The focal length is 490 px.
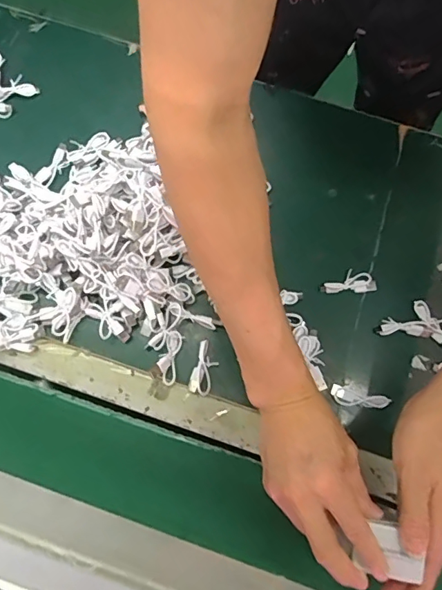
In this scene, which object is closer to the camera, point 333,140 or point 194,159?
point 194,159

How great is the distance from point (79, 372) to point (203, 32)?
39.9 cm

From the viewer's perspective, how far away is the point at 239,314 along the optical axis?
1.300ft

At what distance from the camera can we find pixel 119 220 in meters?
0.531

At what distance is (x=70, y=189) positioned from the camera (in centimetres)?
58.0

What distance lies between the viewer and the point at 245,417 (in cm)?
54.2

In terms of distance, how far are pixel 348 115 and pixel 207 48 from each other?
0.401 metres

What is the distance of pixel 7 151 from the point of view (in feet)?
1.994

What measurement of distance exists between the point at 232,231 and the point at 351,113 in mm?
360

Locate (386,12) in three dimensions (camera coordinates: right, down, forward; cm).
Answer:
(19.4, -33.1, 55.1)

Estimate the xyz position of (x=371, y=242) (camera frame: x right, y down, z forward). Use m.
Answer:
(0.181, -0.063, 0.580)

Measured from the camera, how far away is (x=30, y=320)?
0.554 meters

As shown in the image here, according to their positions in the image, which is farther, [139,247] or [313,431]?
[139,247]

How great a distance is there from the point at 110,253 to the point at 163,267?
2.34 inches

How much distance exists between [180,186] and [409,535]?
1.133ft

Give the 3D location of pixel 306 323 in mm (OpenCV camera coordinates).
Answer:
(97, 32, 551)

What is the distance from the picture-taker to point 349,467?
42.5 centimetres

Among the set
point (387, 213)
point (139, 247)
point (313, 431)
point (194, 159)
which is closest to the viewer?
point (194, 159)

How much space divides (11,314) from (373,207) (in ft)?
1.457

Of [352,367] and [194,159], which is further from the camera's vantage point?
[352,367]

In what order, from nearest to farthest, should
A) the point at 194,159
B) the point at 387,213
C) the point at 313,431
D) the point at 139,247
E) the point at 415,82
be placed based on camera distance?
the point at 194,159 < the point at 313,431 < the point at 139,247 < the point at 387,213 < the point at 415,82

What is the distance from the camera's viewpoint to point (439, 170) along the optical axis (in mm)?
601

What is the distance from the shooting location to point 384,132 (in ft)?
2.028
